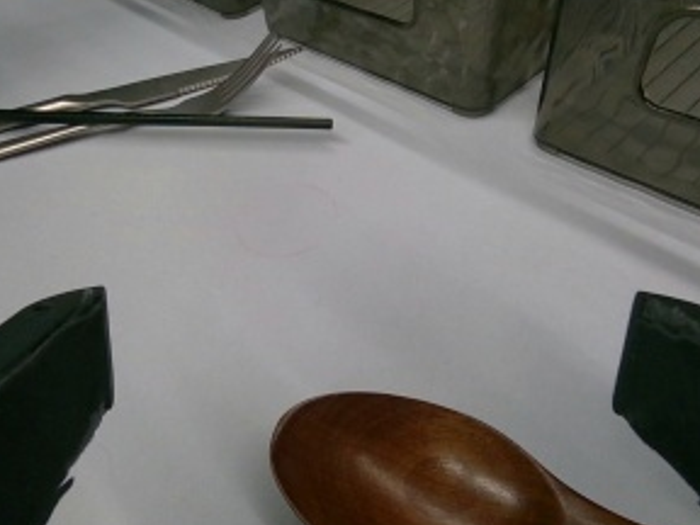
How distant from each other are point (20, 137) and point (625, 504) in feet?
0.920

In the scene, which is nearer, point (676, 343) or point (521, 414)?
point (676, 343)

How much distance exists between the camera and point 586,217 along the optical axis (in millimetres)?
186

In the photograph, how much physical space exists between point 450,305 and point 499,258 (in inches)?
0.99

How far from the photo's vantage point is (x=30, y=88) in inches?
11.35

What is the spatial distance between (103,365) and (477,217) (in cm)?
14.3

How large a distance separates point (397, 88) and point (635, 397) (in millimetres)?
195

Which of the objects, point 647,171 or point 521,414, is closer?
point 521,414

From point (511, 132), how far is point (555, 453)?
13.2cm

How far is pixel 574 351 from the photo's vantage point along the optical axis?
6.02 inches

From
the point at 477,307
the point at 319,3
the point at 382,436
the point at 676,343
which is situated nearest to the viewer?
the point at 676,343

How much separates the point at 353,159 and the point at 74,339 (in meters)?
0.163

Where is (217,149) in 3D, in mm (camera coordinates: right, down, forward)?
(-59, -50, 232)

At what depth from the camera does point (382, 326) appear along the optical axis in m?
0.163

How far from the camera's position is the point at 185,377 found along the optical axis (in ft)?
0.514

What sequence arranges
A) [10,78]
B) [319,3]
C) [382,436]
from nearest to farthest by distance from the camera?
1. [382,436]
2. [319,3]
3. [10,78]

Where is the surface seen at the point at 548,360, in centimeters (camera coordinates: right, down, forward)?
(5.5, 2.7, 15.1)

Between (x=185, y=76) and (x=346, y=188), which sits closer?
(x=346, y=188)

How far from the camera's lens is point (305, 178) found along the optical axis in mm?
213

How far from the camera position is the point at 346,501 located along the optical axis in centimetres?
11.4

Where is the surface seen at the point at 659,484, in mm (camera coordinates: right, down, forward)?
(72, 52, 128)

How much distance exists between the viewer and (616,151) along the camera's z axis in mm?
192

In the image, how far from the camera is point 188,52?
0.298 metres
